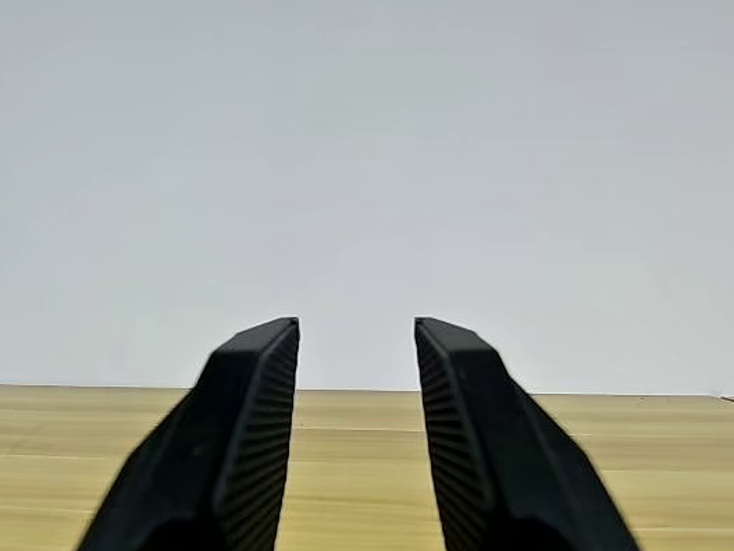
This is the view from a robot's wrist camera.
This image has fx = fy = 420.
The spot at column 59, row 465 lies at roughly 0.440 meters from the camera.
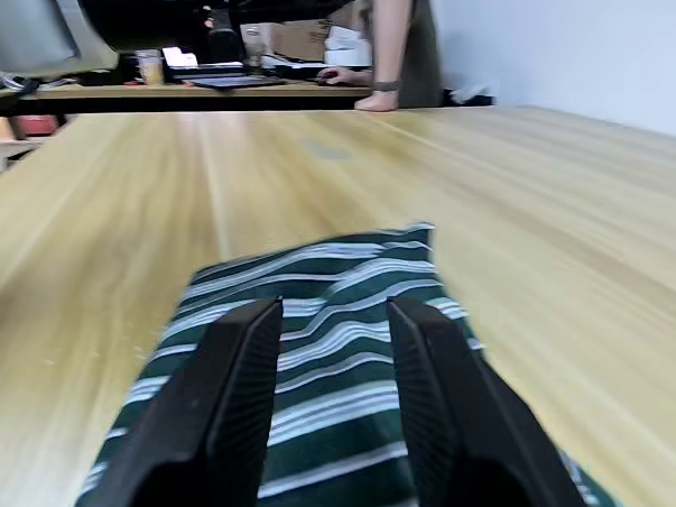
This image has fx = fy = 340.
The spot at column 12, row 472 lies at roughly 0.124 meters from the camera.
